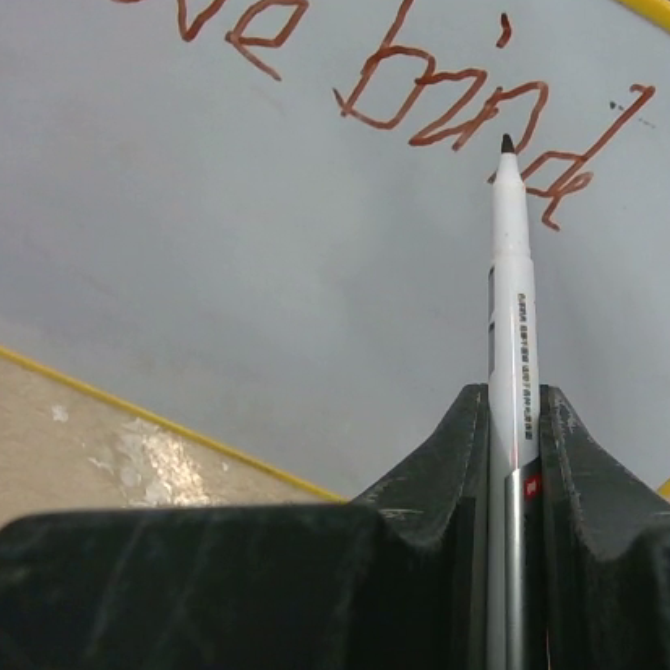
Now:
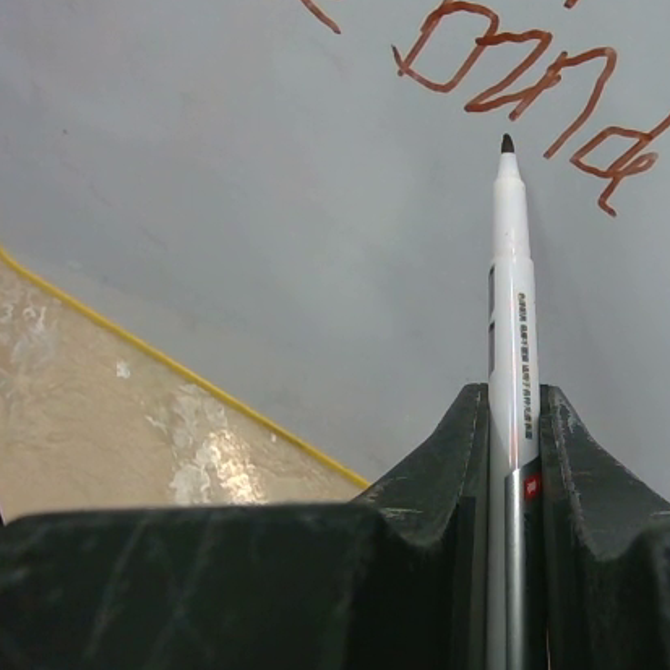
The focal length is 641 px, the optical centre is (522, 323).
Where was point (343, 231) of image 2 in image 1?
[293, 263]
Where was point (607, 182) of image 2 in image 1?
[549, 201]
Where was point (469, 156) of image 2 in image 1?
[414, 186]
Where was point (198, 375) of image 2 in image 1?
[148, 415]
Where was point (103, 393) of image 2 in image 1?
[46, 443]
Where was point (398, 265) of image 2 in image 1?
[350, 292]
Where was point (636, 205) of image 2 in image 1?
[577, 219]
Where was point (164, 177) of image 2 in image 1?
[102, 222]
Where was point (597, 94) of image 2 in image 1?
[533, 123]
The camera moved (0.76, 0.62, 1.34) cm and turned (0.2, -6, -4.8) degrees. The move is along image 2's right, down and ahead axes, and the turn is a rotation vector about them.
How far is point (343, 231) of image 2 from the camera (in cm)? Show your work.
Match in image 1: (293, 263)
Lens distortion: small
Corrected for the turn = (293, 263) rotated by (-0.2, 6, 4.8) degrees = (372, 251)
Parallax in x = 372 - 343 = 29 px
Pixels from centre = 372 - 522 = -150 px
Depth = (focal length * move right - pixels from centre * move ahead) / parallax = (641 * 0.76 - (-150) * 1.34) / 29 = (487.16 - (-201)) / 29 = 688.16 / 29 = 23.7 cm
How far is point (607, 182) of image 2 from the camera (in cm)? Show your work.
Match in image 1: (549, 201)
Lens distortion: small
Corrected for the turn = (549, 201) rotated by (-0.2, 6, 4.8) degrees = (627, 208)
Parallax in y = 208 - 182 = 26 px
Pixels from centre = 208 - 323 = -115 px
Depth = (focal length * move down - pixels from centre * move ahead) / parallax = (641 * 0.62 - (-115) * 1.34) / 26 = (397.42 - (-154.1)) / 26 = 551.52 / 26 = 21.2 cm
